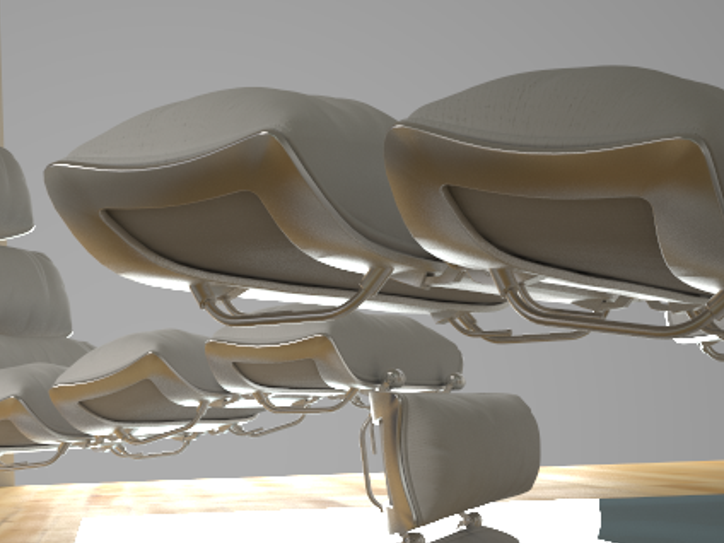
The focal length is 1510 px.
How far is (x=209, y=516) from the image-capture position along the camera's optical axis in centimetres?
433

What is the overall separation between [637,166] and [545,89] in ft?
0.17

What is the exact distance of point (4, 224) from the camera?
200cm

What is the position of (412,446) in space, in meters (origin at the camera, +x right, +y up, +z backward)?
(0.04, -0.15, -1.34)

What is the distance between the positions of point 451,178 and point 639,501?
4.06 m

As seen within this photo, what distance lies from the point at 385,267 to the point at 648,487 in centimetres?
470

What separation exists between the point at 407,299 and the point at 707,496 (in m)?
3.92

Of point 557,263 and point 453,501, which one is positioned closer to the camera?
point 557,263

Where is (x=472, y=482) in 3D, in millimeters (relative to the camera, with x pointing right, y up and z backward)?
(101, -196, -1418)

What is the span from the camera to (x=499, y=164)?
22.6 inches

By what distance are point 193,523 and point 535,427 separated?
2449 millimetres

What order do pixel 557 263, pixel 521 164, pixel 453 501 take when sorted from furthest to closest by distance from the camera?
pixel 453 501
pixel 557 263
pixel 521 164

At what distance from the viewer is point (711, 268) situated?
23.3 inches

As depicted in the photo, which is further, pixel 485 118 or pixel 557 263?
pixel 557 263

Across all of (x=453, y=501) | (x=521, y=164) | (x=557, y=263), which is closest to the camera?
(x=521, y=164)

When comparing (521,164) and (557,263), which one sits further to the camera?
(557,263)

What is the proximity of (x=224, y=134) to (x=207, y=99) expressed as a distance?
0.10 feet

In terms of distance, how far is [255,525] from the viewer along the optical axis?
3.94 m

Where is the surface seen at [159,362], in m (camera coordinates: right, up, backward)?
(-0.19, -0.09, -1.41)

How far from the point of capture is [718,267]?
0.59m

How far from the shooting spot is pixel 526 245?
634mm

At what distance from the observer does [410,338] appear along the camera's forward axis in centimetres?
167

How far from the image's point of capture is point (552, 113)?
1.89ft
